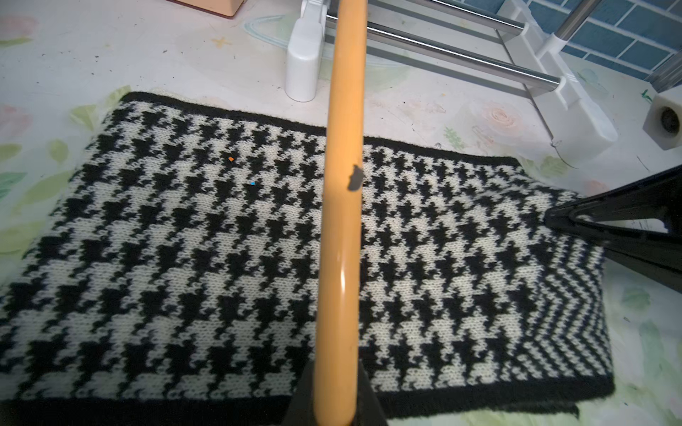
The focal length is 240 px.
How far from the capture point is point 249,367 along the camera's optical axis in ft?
0.442

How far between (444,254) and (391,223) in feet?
0.154

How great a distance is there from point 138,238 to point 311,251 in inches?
4.44

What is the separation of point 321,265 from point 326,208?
0.048 feet

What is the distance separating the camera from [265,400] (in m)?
0.129

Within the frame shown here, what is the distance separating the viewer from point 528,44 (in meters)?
0.373

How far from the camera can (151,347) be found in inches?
5.16

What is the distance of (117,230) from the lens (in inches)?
6.09

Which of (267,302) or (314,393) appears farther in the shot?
(267,302)

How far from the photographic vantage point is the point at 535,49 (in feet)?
1.188

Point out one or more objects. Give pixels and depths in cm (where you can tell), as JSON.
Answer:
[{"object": "hanger", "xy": [579, 222]}, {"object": "scarf", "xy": [185, 258], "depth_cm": 15.4}]

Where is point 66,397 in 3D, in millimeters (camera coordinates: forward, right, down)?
(116, -132, 78)

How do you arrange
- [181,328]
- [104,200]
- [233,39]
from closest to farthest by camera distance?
[181,328] < [104,200] < [233,39]

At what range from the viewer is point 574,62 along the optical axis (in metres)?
0.445

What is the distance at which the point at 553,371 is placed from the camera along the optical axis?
163mm

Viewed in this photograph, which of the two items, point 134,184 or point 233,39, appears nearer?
point 134,184

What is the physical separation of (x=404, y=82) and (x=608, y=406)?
0.339 m

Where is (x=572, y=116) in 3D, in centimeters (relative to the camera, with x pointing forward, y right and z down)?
(29.2, 29.4, -12.9)
